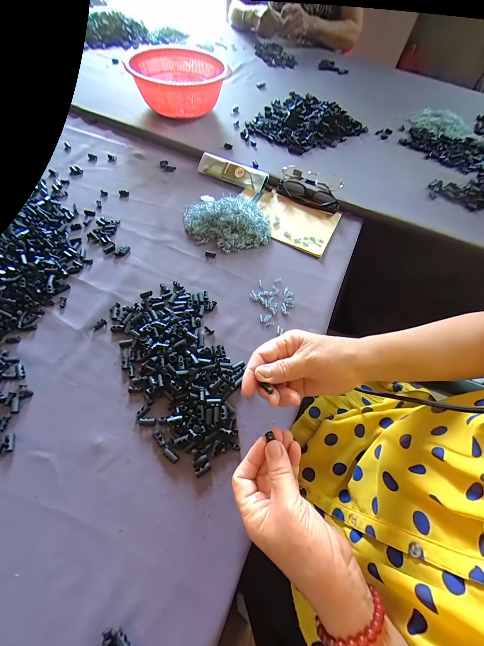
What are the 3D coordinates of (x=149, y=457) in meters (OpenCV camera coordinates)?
(-0.108, 0.157, 0.313)

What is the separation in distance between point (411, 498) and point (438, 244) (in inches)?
18.37

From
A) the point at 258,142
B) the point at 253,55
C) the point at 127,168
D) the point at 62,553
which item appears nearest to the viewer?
the point at 62,553

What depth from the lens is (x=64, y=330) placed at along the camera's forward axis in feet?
1.261

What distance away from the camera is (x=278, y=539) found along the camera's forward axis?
0.222 meters

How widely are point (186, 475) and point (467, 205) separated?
0.755 m

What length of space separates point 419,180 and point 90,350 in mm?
841

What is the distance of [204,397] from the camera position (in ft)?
1.090

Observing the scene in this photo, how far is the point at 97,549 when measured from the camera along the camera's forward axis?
0.268 metres

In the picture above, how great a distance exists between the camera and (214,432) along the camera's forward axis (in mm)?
320

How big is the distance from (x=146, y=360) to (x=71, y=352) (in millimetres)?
110

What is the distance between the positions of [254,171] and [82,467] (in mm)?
593

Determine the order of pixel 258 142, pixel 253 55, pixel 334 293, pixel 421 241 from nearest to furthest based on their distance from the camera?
1. pixel 334 293
2. pixel 421 241
3. pixel 258 142
4. pixel 253 55

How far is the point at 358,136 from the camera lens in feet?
2.325

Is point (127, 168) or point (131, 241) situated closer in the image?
point (131, 241)

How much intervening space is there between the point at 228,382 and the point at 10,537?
0.267 m

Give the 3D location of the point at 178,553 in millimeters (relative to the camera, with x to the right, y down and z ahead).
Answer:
(-63, 230, 268)

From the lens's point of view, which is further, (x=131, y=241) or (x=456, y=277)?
(x=456, y=277)

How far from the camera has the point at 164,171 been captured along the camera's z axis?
1.947 ft

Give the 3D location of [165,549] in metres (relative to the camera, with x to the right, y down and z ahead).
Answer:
(-0.077, 0.228, 0.269)

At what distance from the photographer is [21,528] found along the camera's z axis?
0.272 meters

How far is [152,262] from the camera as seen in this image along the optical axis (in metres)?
0.464

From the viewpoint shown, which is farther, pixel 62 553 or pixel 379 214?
pixel 379 214
